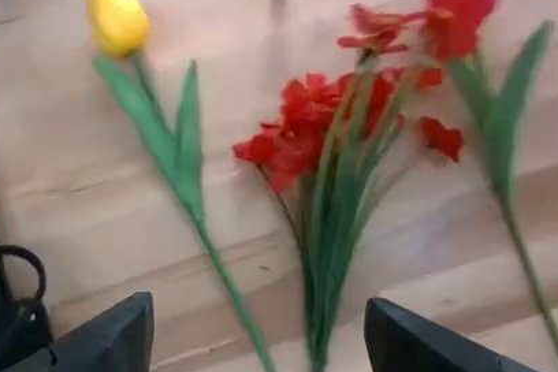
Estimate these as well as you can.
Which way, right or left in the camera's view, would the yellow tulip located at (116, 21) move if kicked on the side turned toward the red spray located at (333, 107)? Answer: Left.
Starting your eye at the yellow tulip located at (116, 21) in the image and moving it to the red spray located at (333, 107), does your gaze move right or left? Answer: Right.
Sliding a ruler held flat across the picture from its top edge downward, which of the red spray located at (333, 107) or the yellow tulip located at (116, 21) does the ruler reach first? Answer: The yellow tulip.
